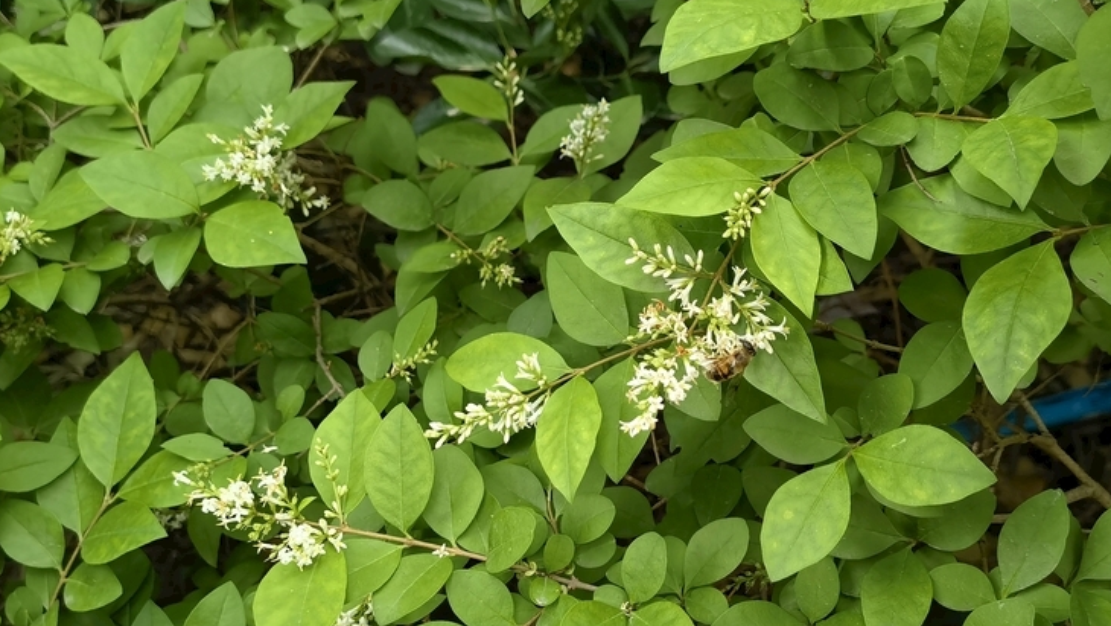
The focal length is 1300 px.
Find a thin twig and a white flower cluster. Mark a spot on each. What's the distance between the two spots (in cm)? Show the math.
Thin twig: pixel (1107, 500), depth ~ 42.8 cm
White flower cluster: pixel (693, 331), depth ~ 36.2 cm
Offset in the image plane ~ 14.9 cm
Depth offset = 42.8 - 36.2 = 6.6 cm
Straight-line distance = sqrt(offset in the image plane**2 + depth offset**2) = sqrt(14.9**2 + 6.6**2) = 16.3 cm
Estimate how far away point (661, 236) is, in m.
0.363
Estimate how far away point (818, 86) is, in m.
0.380
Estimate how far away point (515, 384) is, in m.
0.381
